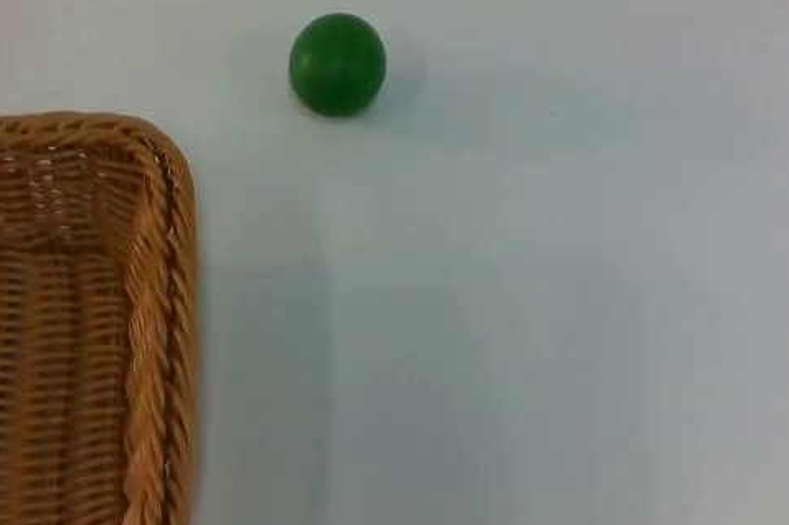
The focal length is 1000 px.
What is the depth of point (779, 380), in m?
0.412
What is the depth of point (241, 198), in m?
0.446
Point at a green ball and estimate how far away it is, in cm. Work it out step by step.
Position in the image: (339, 53)
Opposite edges: (337, 14), (337, 116)
Span in pixels = 116 - 14 = 102 px
Real span ≈ 4.3 cm
Depth = focal length · real span / span in pixels = 1000 · 4.3 / 102 = 42.2 cm
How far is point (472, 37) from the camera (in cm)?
48.3
